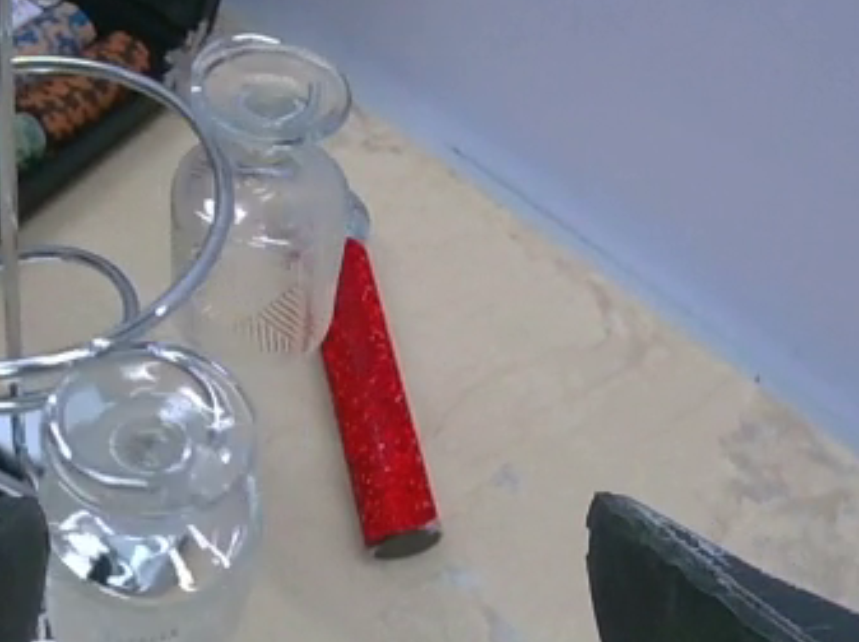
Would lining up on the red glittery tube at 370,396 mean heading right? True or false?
True
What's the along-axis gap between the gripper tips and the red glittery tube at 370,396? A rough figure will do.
About 26 centimeters
